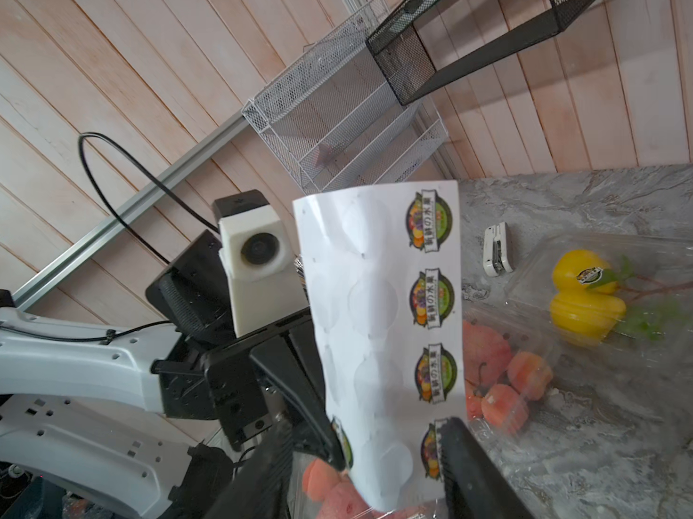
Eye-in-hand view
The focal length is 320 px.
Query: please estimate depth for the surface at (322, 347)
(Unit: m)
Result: Maybe 0.121 m.
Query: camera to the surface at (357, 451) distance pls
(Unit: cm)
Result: Roughly 11.7 cm from the viewpoint.
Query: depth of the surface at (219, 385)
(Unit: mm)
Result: The depth is 192 mm.
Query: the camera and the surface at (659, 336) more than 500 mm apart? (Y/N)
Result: N
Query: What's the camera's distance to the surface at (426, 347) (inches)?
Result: That's 4.1 in.
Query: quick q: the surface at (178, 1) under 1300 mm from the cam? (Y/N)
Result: Y
